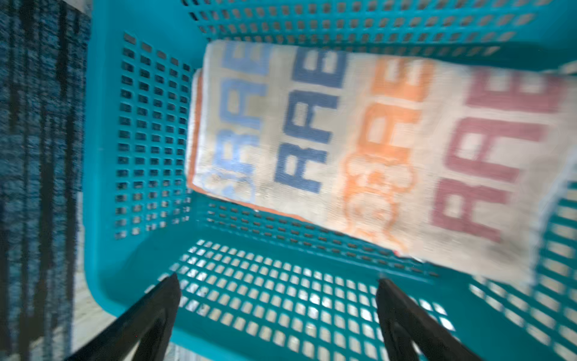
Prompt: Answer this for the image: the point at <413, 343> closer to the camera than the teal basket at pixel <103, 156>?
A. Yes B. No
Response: A.

